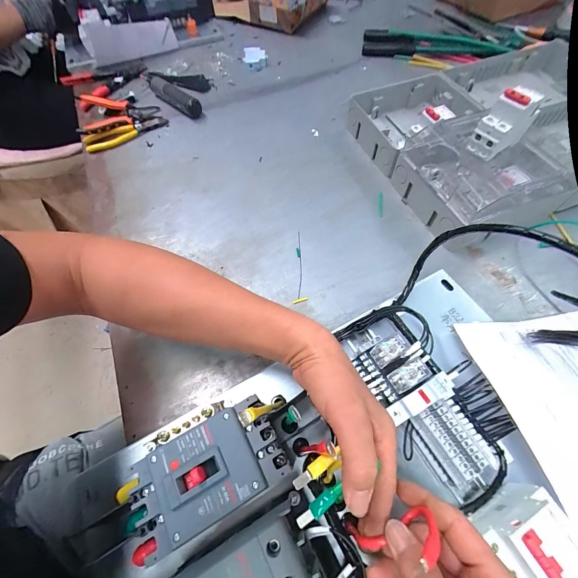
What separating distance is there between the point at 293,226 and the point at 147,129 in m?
0.374

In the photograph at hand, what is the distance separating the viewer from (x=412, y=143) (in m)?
0.472

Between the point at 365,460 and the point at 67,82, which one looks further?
the point at 67,82

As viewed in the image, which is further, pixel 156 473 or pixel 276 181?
pixel 276 181

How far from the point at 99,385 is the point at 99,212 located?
73.6 centimetres

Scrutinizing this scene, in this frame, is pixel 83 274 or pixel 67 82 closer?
pixel 83 274

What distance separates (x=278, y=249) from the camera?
0.455 meters

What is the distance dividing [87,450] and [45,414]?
2.460 ft

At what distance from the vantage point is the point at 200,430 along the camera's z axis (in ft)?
0.845

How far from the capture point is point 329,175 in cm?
53.1

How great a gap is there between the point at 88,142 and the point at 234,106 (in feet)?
0.987

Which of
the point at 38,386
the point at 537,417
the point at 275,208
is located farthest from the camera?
the point at 38,386

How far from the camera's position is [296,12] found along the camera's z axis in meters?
0.828

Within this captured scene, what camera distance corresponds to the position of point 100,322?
103.9 cm

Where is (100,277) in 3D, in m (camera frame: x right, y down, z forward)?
(-0.166, -0.010, 0.253)

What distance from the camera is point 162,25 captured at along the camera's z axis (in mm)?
693

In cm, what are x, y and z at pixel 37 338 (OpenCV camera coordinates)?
(-88.2, 17.5, 101.1)

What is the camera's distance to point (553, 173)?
0.384 metres

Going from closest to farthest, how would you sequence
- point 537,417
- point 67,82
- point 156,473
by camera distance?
point 156,473
point 537,417
point 67,82

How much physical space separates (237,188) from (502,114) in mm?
397

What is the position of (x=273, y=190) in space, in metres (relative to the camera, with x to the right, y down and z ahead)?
(-0.028, -0.177, 0.515)

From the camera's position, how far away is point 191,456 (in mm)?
250

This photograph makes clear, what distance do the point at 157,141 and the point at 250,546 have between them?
64.5cm
